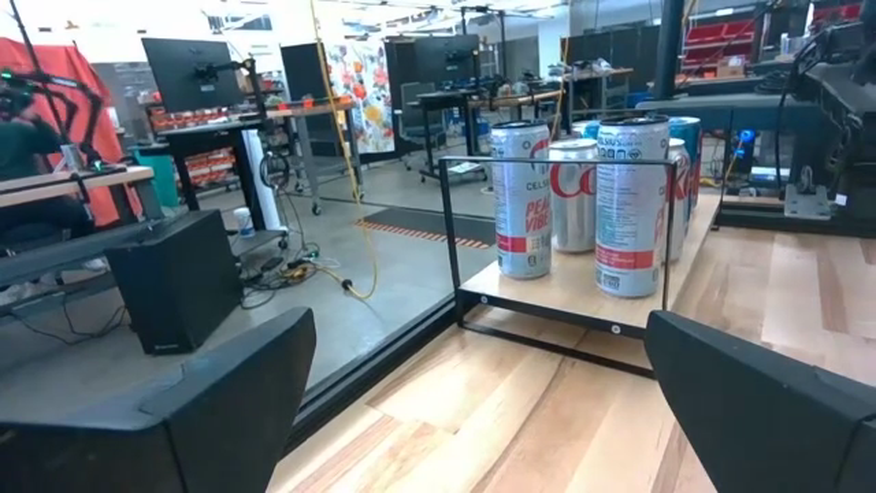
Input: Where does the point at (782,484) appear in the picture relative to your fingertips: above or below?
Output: Below
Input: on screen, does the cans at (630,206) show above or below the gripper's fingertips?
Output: Above
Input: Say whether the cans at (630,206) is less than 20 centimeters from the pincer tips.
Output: No
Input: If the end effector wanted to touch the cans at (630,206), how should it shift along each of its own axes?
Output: Right by 15.1 centimeters; down by 3.8 centimeters; forward by 27.5 centimeters
